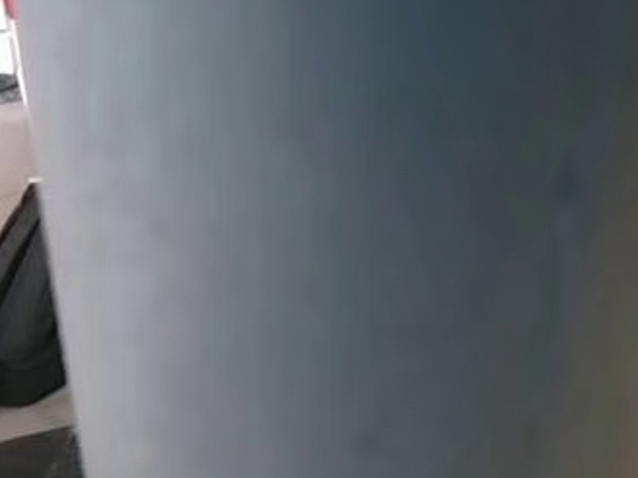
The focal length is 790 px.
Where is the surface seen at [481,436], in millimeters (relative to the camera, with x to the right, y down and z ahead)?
(11, 13, 51)

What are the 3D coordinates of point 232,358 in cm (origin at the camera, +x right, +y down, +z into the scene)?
(-0.6, 0.8, 5.1)

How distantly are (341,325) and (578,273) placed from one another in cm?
1.5

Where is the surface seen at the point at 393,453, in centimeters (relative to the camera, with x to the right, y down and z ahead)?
(0.5, 1.4, 5.2)

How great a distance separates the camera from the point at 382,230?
4.7 cm

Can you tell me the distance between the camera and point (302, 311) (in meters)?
0.05

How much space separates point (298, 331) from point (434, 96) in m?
0.02

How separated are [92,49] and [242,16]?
0.01 metres

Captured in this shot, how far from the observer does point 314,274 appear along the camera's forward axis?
4.8 cm

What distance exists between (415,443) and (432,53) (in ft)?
0.08

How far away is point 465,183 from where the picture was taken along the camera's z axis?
0.150 feet

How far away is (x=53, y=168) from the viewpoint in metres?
0.06

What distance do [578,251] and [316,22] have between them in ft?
0.07

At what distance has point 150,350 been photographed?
0.175 ft

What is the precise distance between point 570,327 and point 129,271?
2.9 cm

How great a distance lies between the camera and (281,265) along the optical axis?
0.158ft

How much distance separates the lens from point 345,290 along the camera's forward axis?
0.05 m

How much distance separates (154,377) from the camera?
0.177 feet
